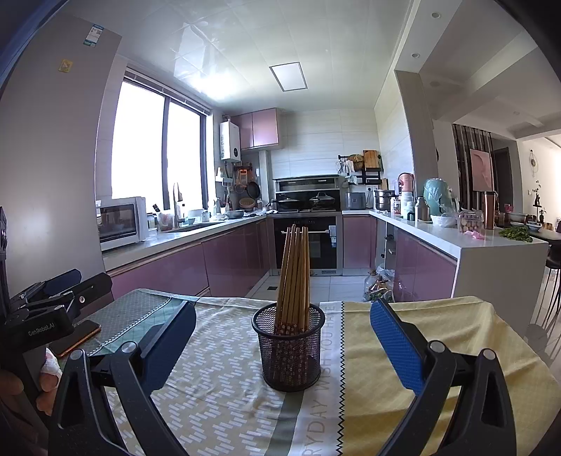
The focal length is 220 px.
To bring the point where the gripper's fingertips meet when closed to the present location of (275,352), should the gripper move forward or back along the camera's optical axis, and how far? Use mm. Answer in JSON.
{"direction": "forward", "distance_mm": 95}

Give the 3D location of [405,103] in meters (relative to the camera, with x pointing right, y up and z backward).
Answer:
(1.121, 1.267, -1.411)

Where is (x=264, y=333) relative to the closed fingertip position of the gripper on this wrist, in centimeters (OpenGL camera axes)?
(-2.0, -6.3, -9.3)

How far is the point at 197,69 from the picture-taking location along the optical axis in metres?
1.432

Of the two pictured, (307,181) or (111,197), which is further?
(307,181)

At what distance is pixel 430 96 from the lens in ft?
6.054

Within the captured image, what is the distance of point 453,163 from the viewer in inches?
93.18

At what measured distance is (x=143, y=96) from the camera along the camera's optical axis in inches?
52.51

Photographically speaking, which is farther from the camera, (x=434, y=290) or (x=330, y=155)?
(x=330, y=155)

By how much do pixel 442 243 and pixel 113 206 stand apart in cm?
145.5

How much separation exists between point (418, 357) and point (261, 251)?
8.295 ft

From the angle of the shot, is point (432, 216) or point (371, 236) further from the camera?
point (371, 236)

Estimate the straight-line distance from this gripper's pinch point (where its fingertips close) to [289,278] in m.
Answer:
0.170

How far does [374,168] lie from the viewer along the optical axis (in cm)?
266.4

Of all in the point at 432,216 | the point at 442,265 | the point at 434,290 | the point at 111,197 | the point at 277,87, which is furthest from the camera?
the point at 277,87

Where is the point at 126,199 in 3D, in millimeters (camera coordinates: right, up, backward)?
(-802, 223, -881)

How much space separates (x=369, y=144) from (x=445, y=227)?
2295mm

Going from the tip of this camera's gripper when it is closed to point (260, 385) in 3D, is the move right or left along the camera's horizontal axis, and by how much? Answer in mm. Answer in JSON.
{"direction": "left", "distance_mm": 30}

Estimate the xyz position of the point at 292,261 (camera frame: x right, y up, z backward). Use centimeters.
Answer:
(1.6, -2.7, -30.9)

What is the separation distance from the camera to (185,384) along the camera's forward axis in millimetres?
238

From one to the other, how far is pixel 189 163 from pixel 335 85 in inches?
76.50

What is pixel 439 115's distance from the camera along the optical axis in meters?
2.222

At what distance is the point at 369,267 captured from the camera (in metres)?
2.492

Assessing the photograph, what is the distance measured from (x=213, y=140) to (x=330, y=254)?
204.5 cm

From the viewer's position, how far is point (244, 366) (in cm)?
28.6

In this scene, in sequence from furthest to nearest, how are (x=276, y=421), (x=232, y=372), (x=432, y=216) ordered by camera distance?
(x=432, y=216) > (x=232, y=372) > (x=276, y=421)

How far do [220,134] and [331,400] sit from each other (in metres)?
2.943
